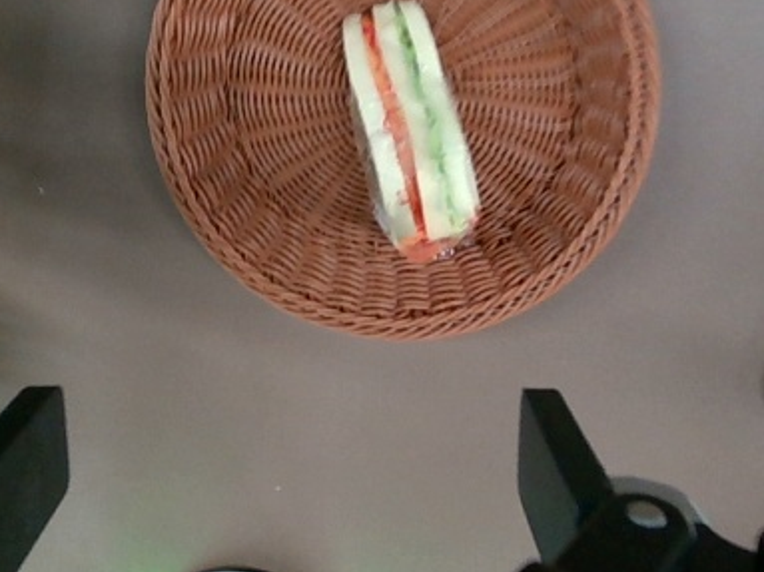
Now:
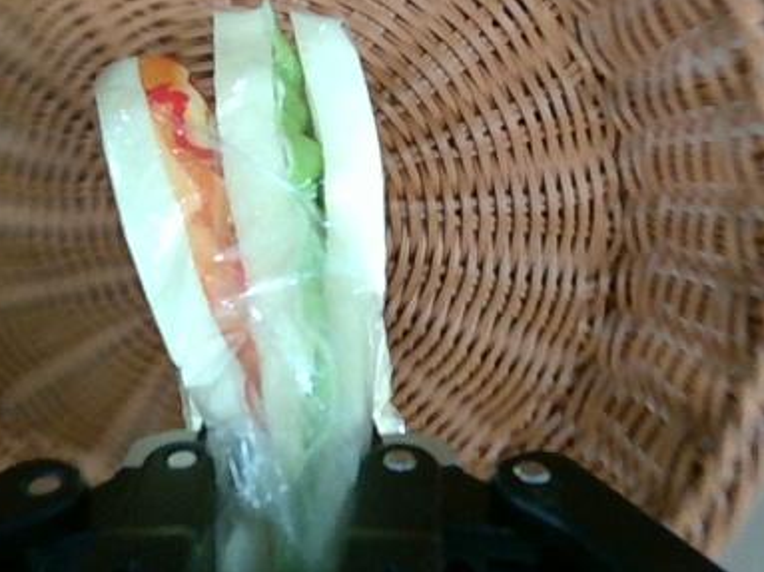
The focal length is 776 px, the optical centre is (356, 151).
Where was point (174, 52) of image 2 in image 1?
[365, 11]
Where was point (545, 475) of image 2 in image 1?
on the gripper
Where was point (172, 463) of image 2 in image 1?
on the gripper
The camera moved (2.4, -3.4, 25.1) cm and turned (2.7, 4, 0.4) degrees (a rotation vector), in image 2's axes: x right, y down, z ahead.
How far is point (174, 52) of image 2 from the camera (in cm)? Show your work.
Same point in image 1: (365, 11)
Lens distortion: small
Corrected for the turn = (365, 11) rotated by (-2.7, -4, -0.4) degrees = (310, 48)
Disparity in x = 310 - 174 = 136 px
Pixels from centre = 310 - 356 = -46 px
Depth = (focal length * move right - pixels from centre * move ahead) / disparity = (776 * 2.4 - (-46) * 25.1) / 136 = (1862.4 - (-1154.6)) / 136 = 3017 / 136 = 22.2 cm
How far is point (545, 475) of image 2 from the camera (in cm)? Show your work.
Same point in image 1: it moves with the camera, so can't triangulate
Depth ≈ 11.1 cm
